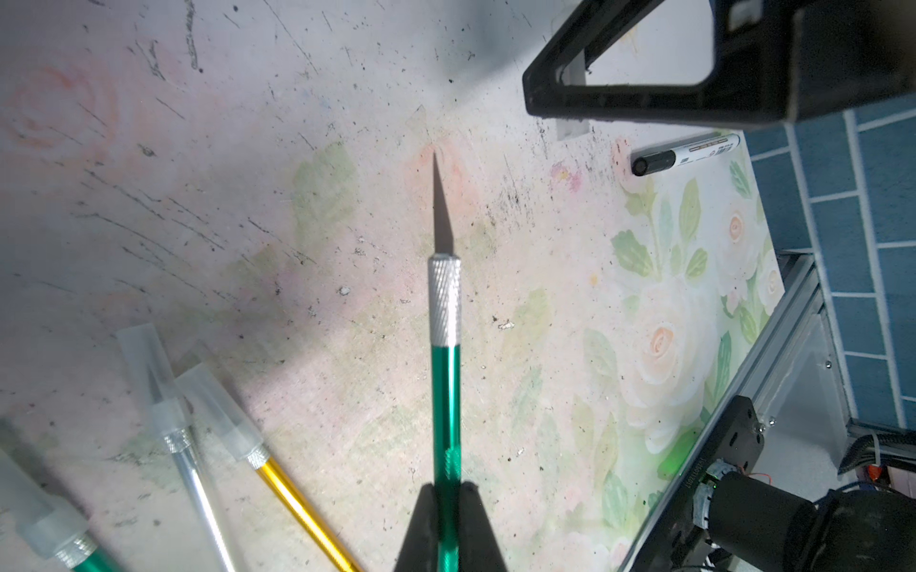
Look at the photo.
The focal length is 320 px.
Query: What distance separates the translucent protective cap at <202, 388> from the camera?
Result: 0.128 m
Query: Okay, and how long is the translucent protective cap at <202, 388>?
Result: 0.040 m
